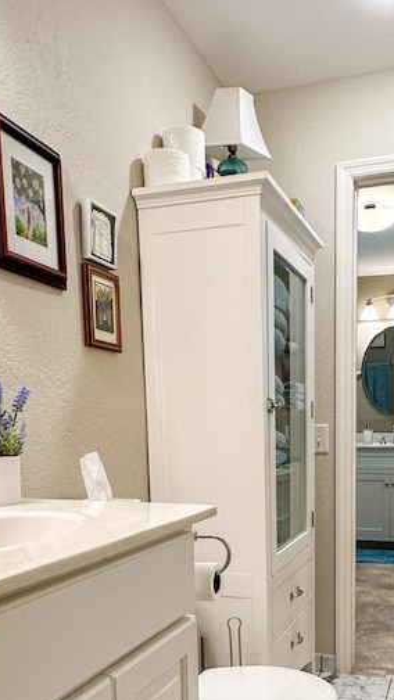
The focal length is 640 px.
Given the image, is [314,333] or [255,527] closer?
[255,527]

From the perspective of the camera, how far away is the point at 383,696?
86.0 inches

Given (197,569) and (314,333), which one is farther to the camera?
(314,333)

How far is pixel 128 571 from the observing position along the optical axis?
87 centimetres

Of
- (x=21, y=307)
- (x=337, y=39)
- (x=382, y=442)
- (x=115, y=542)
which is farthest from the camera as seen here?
(x=382, y=442)

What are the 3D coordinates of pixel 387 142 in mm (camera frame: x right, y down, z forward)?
(737, -744, 2664)

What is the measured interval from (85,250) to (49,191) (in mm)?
171

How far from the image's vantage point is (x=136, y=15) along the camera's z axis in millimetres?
2203

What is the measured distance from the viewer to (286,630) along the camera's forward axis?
2.00m

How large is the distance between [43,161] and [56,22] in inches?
13.9

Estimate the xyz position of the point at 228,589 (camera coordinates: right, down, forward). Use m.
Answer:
(0.09, 0.73, 1.85)

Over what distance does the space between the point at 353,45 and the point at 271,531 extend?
174 cm

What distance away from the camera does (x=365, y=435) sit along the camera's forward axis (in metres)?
5.50

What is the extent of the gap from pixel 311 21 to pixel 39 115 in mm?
1190

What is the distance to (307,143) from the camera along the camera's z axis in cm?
280

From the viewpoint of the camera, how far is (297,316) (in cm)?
239

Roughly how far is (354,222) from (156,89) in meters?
0.90

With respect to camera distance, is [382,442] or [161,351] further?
[382,442]

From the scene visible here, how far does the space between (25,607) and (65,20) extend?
1.56 metres

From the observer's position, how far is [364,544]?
5.14m

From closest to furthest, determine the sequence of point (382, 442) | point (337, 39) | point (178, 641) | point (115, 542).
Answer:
point (115, 542) → point (178, 641) → point (337, 39) → point (382, 442)

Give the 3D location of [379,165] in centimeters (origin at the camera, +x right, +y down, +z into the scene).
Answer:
(71, -66, 265)

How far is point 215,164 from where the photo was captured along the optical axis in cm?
238
